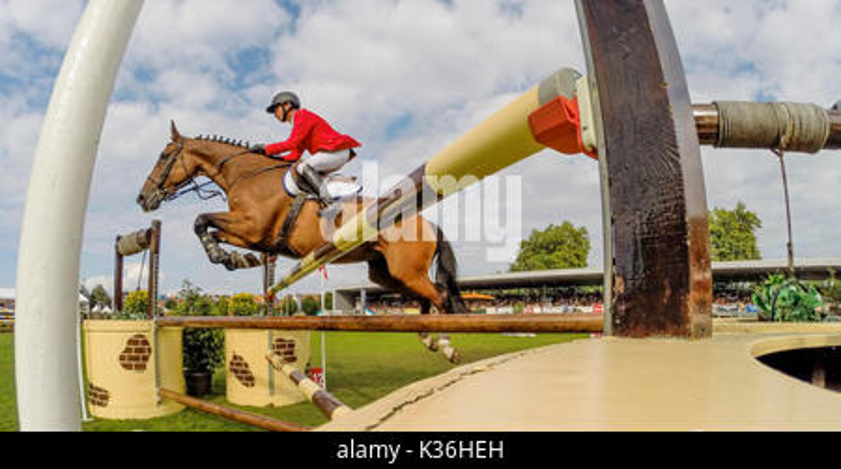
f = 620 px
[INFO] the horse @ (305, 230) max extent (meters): 2.7
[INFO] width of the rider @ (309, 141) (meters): 0.4
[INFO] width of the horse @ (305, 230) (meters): 0.5
